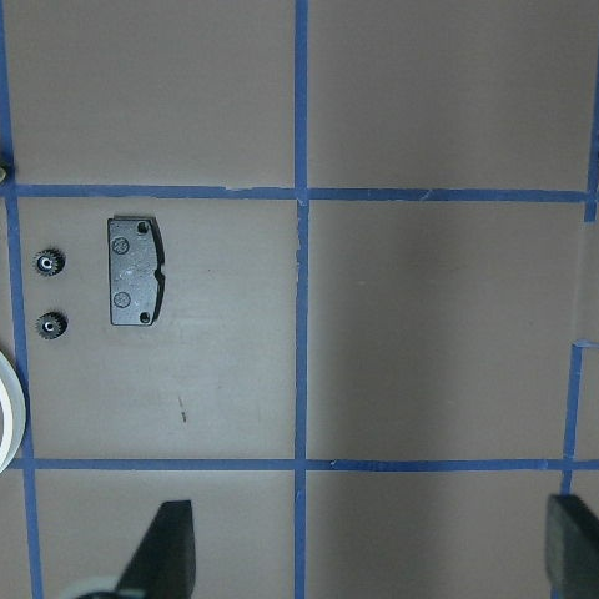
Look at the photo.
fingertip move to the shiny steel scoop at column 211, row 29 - Shiny steel scoop not visible
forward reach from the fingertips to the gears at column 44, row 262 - 12.7 in
